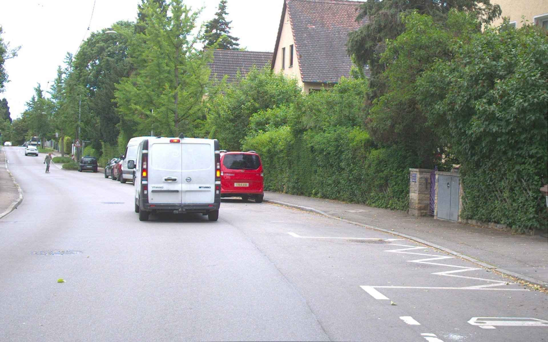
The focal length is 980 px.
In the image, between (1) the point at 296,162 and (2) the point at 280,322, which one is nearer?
(2) the point at 280,322

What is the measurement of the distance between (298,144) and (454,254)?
20595 millimetres

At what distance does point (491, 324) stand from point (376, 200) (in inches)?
764

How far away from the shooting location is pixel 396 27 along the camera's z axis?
1024 inches

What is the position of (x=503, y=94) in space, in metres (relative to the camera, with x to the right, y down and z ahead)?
(4.55, -1.44, 19.21)

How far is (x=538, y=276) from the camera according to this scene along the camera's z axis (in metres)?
13.3

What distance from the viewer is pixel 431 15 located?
23.3 m

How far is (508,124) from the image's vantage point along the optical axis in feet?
63.9

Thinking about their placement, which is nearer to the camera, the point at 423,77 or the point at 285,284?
the point at 285,284

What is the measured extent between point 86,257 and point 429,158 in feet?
41.3

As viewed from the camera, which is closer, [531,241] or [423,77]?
[531,241]

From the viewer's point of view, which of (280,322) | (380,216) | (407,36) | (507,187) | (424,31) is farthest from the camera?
(407,36)

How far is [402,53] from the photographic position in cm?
2720

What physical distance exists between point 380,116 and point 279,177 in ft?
46.3

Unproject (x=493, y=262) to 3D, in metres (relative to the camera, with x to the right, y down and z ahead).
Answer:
(3.42, 1.45, 15.10)

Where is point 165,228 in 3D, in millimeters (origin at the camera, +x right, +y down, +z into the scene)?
(-2337, 1337, 21367)

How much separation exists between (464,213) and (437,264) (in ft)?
26.6

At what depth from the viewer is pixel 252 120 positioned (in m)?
48.3

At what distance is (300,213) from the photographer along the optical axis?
2722cm

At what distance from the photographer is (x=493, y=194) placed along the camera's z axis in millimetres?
21171

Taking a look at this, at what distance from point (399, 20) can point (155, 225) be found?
821 centimetres

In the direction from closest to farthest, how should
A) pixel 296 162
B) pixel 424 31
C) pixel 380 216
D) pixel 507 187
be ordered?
1. pixel 507 187
2. pixel 424 31
3. pixel 380 216
4. pixel 296 162

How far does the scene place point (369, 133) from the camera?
95.4ft
